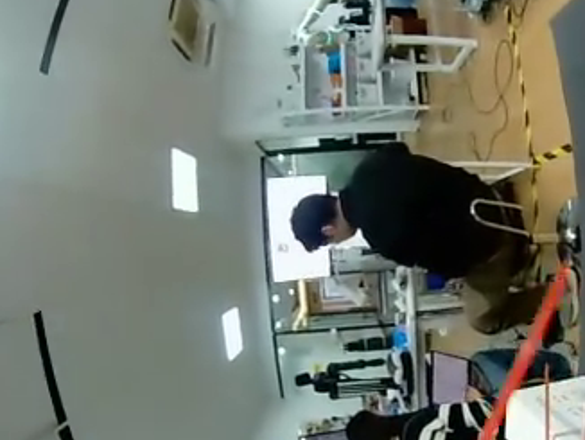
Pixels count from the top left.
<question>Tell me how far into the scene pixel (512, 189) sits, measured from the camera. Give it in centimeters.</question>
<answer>About 201.8 centimeters.</answer>
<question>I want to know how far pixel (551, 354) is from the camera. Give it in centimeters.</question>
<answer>About 131.0 centimeters.</answer>
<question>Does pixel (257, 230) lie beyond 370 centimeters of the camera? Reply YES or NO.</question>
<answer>YES.</answer>
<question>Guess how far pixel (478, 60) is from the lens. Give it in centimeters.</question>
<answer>About 244.4 centimeters.</answer>
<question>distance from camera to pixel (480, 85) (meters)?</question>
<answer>About 2.447 meters.</answer>
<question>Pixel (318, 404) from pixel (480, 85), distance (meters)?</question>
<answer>About 5.098 meters.</answer>
